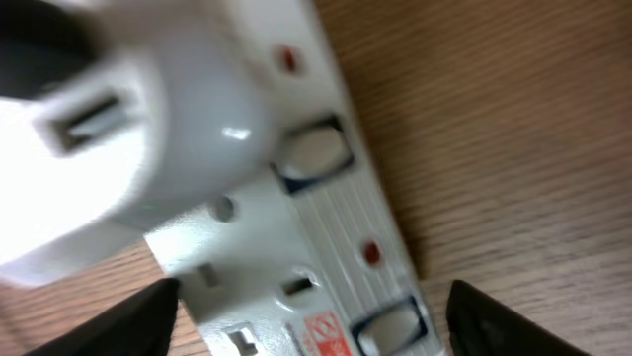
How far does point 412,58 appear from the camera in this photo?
9.3 centimetres

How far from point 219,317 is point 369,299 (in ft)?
0.14

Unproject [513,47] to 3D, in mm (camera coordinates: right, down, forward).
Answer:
(56, -36, 89)

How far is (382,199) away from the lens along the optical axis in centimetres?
8.2

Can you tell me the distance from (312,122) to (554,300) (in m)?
0.10

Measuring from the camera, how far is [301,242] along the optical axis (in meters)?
0.08

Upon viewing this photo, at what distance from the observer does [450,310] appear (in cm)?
9.3

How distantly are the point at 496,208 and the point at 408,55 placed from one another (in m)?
0.05

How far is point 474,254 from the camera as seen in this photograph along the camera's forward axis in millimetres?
103

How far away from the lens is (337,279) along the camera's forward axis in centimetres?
8.4

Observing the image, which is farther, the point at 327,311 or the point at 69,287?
the point at 69,287

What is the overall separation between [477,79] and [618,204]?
0.185 ft

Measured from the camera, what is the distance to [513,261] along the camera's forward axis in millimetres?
102

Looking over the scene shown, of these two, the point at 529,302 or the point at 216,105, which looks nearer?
the point at 216,105

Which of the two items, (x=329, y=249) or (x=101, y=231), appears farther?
(x=329, y=249)

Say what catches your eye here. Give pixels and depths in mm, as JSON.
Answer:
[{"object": "white plug adapter", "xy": [118, 109], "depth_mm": 55}]

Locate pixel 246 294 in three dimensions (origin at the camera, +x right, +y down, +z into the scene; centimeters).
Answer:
(-1.8, 3.2, 8.8)

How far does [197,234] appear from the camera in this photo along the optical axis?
0.09 metres
